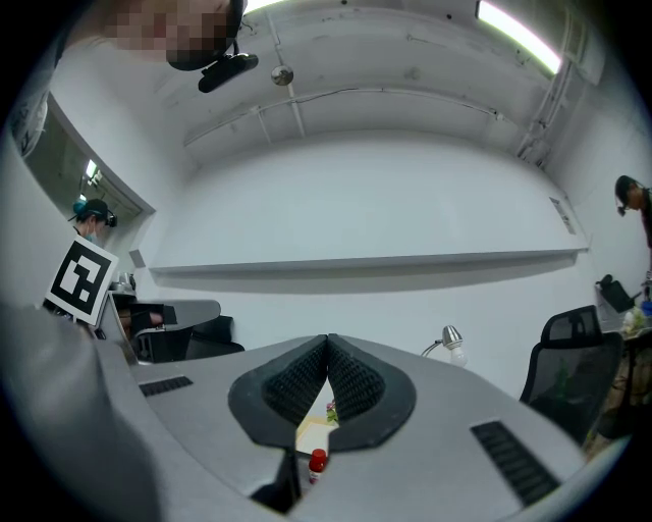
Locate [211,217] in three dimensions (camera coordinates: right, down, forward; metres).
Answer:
(-1.044, -0.373, 1.176)

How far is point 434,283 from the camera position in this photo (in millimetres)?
846

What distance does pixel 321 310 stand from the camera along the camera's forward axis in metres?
0.877

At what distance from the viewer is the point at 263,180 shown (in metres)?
1.267

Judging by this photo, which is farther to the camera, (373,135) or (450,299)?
(373,135)

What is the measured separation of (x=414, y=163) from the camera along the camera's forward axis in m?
1.122

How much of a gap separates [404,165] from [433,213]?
0.554 meters

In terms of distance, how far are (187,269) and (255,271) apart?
0.673 m

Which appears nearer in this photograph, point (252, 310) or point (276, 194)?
point (252, 310)

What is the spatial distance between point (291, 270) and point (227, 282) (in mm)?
530

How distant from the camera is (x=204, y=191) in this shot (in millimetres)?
1436

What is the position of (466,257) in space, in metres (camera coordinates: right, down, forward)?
(0.879, -0.010, 0.779)

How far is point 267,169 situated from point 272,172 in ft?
0.359

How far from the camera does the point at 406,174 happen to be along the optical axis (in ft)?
3.485

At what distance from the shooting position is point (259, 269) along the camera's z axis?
3.285ft

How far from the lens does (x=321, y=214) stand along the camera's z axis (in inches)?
38.75

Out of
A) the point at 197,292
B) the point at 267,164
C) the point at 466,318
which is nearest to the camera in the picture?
the point at 466,318
